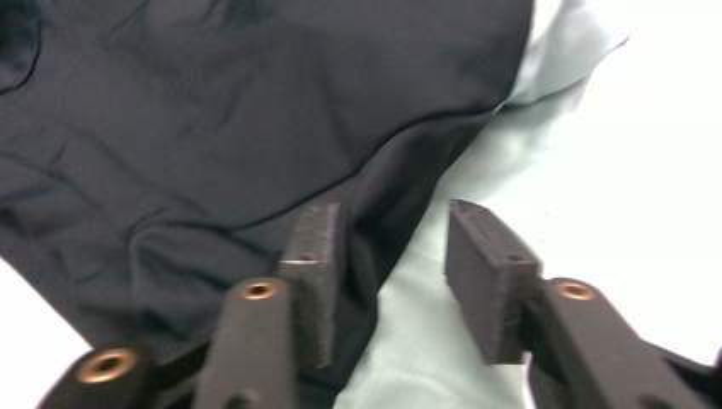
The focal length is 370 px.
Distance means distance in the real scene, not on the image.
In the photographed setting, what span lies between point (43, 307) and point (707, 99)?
27.0 cm

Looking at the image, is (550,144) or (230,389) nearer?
(230,389)

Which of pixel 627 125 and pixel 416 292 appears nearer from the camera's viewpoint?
pixel 416 292

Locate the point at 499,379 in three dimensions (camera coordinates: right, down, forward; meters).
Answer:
(0.042, 0.053, 0.111)

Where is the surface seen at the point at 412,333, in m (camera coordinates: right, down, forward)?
(0.017, 0.042, 0.120)

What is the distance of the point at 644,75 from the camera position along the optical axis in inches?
6.89

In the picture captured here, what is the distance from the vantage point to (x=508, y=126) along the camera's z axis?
0.524 ft

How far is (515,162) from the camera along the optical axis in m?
0.150

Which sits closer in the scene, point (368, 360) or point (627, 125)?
point (368, 360)

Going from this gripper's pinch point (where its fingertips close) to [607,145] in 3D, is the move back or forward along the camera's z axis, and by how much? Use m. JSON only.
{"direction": "forward", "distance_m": 0.040}

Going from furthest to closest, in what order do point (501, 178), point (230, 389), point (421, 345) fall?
point (501, 178) → point (421, 345) → point (230, 389)

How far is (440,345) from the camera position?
0.117m

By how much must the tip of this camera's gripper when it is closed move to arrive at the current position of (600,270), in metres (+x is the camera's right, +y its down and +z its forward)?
(0.072, 0.016, 0.012)

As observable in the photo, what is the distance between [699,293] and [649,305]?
0.017 meters

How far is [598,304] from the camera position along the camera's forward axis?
6.3cm

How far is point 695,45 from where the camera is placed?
18.6 cm

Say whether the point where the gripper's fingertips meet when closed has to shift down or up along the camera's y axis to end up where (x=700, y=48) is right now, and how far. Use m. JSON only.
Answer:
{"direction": "up", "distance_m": 0.084}

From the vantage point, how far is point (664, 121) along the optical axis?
0.158 metres

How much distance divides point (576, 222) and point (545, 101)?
2.44 inches

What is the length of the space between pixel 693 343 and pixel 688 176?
67 mm

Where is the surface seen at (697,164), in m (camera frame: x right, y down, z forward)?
(0.133, -0.016, 0.144)

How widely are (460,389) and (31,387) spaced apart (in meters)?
0.133

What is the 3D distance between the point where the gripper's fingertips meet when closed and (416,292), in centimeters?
2.4

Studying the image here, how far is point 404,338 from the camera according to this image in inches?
4.58

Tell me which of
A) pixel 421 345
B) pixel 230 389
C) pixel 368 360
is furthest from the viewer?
pixel 421 345

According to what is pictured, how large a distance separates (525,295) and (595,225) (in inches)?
3.27

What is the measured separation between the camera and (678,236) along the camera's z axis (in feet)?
0.421
